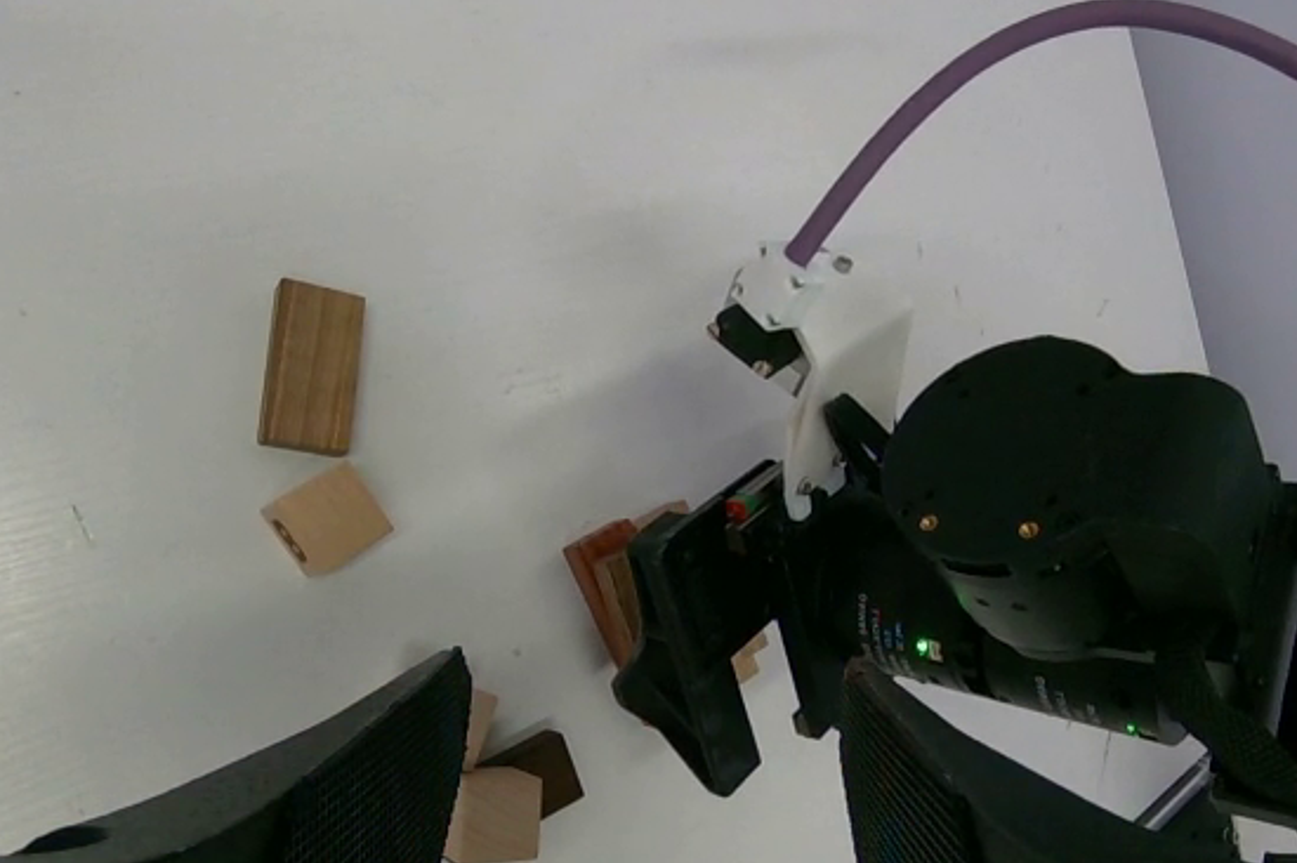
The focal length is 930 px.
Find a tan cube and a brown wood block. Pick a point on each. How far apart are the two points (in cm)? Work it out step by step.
Tan cube: pixel (328, 517), depth ≈ 31.9 cm
Brown wood block: pixel (319, 321), depth ≈ 33.3 cm
Difference across the image ≈ 7.2 cm
Depth difference = 33.3 - 31.9 = 1.4 cm
Straight-line distance = sqrt(difference across the image^2 + depth difference^2) = sqrt(7.2^2 + 1.4^2) = 7.3 cm
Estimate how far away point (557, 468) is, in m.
0.397
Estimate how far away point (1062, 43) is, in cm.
61.6
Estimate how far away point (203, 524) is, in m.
0.321
